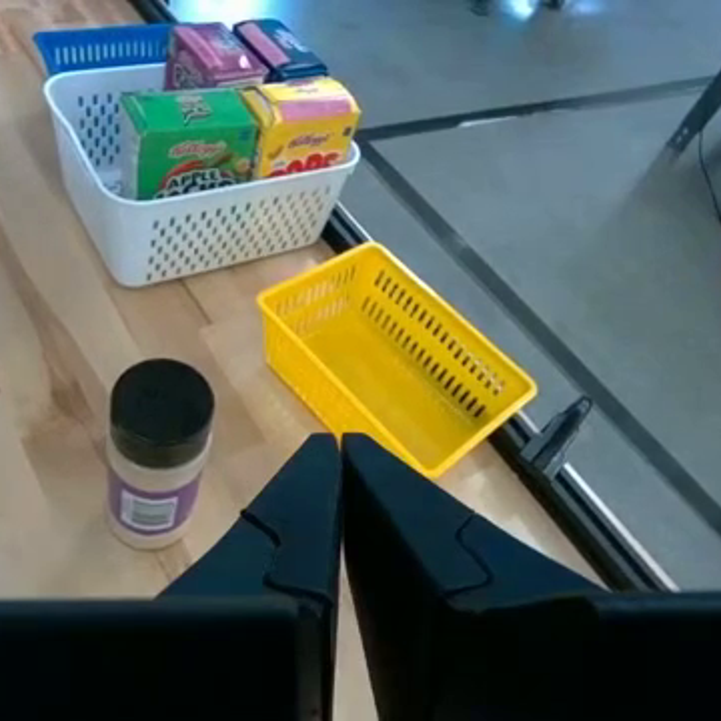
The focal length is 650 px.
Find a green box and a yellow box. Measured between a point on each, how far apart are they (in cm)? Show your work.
Green box: at (189, 129), depth ≈ 37.6 cm
Yellow box: at (305, 111), depth ≈ 41.0 cm
Gap across the image ≈ 7.2 cm
Depth gap = 41.0 - 37.6 = 3.4 cm
Total distance = √(gap across the image² + depth gap²) = √(7.2² + 3.4²) = 8.0 cm
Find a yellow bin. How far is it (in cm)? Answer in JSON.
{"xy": [403, 379], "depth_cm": 45.4}
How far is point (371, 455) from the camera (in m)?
0.10
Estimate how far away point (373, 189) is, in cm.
198.6
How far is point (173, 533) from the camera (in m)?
0.34
